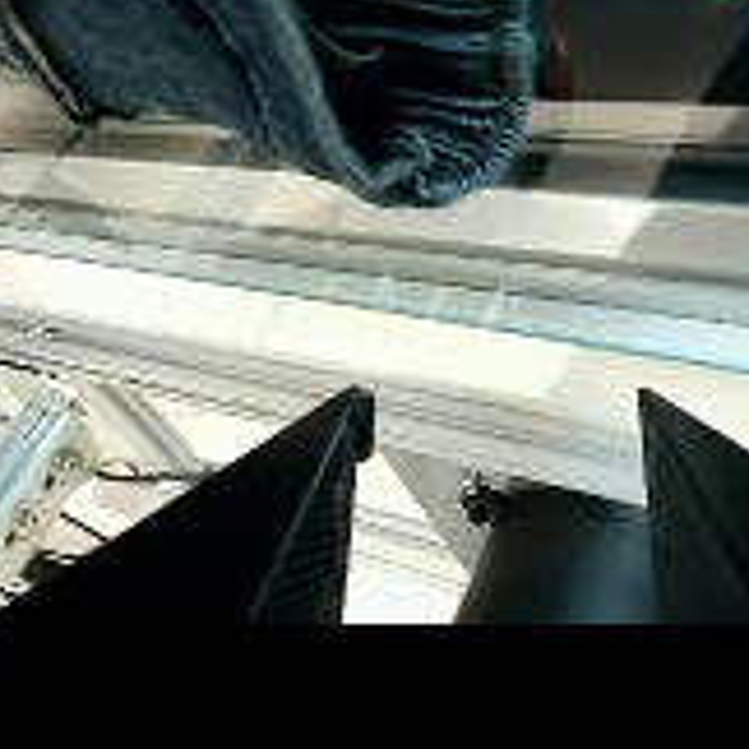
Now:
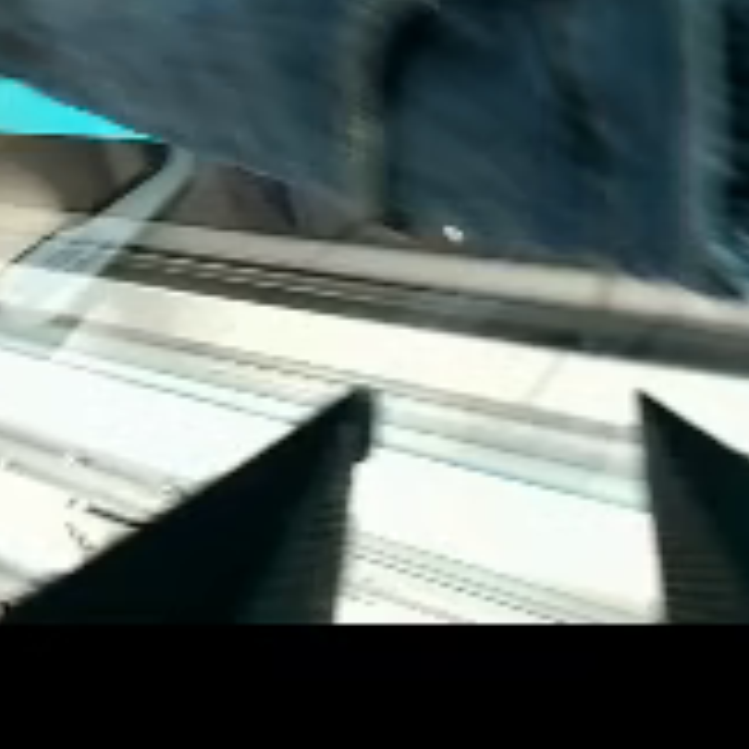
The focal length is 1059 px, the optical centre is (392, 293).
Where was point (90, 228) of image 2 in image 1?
out of view
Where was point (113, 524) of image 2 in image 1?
[8, 368]
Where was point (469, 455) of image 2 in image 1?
[305, 286]
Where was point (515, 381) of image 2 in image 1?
[327, 217]
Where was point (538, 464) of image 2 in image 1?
[370, 289]
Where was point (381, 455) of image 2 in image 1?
[225, 292]
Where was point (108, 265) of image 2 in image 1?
out of view
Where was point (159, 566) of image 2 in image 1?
on the gripper
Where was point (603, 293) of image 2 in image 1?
hidden
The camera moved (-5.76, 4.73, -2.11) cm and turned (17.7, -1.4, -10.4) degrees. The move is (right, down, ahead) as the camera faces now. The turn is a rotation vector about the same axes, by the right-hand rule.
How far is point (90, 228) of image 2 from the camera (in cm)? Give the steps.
Same point in image 1: out of view, so can't triangulate
Estimated depth ≈ 44.4 cm
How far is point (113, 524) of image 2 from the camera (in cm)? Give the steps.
Same point in image 1: (8, 368)
Lens distortion: small
Corrected for the turn = (8, 368) rotated by (-17.7, 1.4, 10.4) degrees = (-24, 636)
Parallax in x = -24 - 113 = -137 px
Pixels from centre = -24 - 392 = -416 px
Depth = (focal length · move right - pixels from centre · move ahead) / parallax = (1059 · (-5.76) - (-416) · (-2.11)) / (-137) = (-6099.84 - 877.76) / (-137) = -6977.6 / (-137) = 50.9 cm
